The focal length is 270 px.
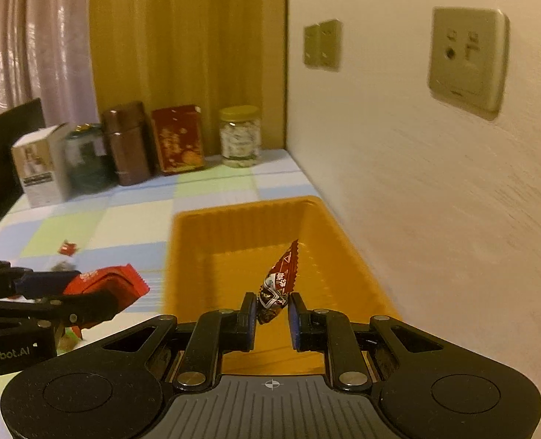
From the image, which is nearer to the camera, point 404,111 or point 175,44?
point 404,111

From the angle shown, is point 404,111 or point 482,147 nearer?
point 482,147

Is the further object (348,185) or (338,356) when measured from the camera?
(348,185)

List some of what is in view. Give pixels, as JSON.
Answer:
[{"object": "white box", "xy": [38, 162]}]

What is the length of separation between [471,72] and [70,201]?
0.78 meters

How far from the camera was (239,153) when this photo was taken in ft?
2.09

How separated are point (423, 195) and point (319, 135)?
30.7 centimetres

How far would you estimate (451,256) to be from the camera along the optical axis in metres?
0.22

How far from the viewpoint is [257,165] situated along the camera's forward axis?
671 mm

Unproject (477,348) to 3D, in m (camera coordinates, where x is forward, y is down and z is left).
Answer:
(0.175, 0.113, -0.187)

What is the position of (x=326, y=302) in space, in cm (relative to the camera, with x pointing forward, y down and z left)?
(31.7, 10.0, -6.8)

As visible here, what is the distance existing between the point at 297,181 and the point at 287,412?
0.57m

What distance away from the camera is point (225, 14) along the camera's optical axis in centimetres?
53.2

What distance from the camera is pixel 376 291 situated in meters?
0.25

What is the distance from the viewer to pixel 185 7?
498 mm

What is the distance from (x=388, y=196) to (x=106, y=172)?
628 mm

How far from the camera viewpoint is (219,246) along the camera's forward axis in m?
0.39

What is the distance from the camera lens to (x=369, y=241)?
376mm
